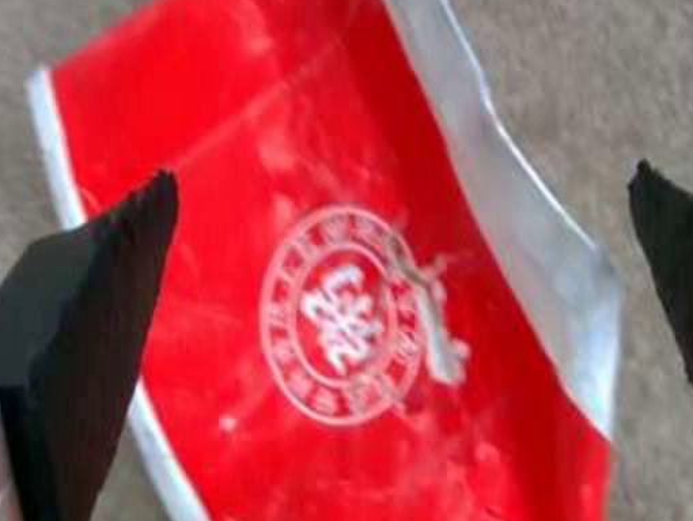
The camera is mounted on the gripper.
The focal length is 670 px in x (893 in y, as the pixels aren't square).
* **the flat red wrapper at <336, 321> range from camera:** 16.4 cm.
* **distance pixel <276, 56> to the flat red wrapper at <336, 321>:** 5.4 cm.
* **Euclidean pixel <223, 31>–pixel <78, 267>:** 8.7 cm.
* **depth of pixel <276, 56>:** 17.1 cm.
